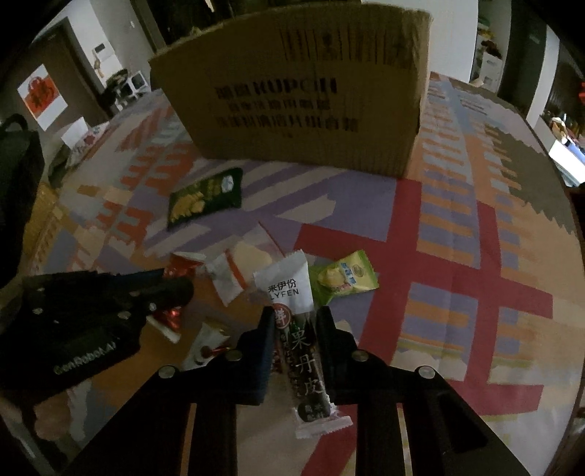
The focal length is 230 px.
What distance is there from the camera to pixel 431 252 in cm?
15.1

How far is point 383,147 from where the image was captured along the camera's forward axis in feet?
0.516

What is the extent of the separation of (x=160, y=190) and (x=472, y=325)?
34.9cm

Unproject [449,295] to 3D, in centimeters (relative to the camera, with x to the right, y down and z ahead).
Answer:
(11.1, 3.1, 13.4)

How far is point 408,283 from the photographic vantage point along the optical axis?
14.5cm

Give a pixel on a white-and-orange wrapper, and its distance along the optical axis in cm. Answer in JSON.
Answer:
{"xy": [234, 267], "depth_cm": 16.5}

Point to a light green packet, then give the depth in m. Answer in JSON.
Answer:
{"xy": [344, 278], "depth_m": 0.145}

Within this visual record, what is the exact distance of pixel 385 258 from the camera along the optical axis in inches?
6.15

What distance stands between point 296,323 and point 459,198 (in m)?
0.185

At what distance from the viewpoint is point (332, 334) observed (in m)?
0.092

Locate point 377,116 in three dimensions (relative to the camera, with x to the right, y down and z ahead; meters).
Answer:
(0.059, -0.097, 0.133)

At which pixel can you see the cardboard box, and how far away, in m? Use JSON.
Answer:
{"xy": [311, 95], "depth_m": 0.134}

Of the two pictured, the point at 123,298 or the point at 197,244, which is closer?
the point at 123,298

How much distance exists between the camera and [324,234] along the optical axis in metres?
0.173

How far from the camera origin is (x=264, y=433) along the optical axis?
4.53 inches

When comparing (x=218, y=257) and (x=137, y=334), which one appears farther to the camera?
(x=218, y=257)

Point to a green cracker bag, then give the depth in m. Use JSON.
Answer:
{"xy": [207, 197], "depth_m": 0.199}

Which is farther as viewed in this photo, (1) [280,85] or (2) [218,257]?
(2) [218,257]

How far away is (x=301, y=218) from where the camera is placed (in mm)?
183

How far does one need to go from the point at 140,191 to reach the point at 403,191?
32.2 centimetres

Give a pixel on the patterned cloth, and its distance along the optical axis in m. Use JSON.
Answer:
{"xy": [457, 256], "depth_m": 0.145}

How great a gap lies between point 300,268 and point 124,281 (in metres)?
0.118

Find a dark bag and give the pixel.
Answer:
[18,153]
